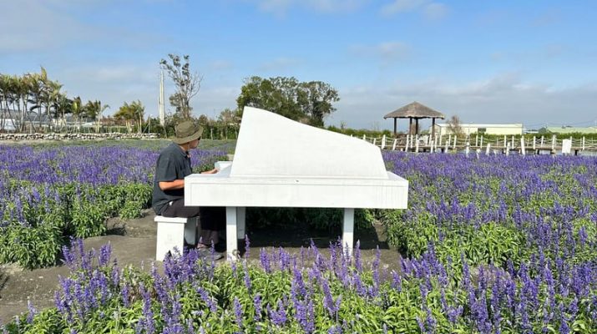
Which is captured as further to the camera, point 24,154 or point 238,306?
point 24,154

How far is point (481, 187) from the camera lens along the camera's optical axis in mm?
6602

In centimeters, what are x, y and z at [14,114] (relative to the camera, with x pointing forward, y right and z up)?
(6194, -4136, 760)

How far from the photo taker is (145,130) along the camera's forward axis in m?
58.0

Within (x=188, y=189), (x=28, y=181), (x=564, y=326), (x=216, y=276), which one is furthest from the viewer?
(x=28, y=181)

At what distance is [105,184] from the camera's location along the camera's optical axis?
708 cm

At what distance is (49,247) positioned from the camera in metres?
4.46

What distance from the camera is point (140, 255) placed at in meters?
4.83

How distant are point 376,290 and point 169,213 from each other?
9.08 feet

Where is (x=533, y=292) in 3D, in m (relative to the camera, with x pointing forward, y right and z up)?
(2.47, 1.36, -0.73)

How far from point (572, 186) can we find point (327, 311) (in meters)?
6.23

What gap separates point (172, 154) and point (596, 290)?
411 cm

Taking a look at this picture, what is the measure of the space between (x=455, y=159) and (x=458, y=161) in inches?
53.1

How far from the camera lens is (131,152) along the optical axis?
14.3 meters

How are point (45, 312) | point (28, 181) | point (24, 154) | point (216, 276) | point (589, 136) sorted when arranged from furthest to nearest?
point (589, 136) > point (24, 154) > point (28, 181) > point (216, 276) > point (45, 312)

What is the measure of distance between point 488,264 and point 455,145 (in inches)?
1153

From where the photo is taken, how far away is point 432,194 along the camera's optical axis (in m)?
6.48

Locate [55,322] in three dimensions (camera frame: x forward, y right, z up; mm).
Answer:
(2613, -1494, -957)

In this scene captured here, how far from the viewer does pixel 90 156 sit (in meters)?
12.4

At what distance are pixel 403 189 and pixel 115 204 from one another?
15.3 ft

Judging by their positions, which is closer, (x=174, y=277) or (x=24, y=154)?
(x=174, y=277)

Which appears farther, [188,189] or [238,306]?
[188,189]

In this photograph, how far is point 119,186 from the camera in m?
7.12
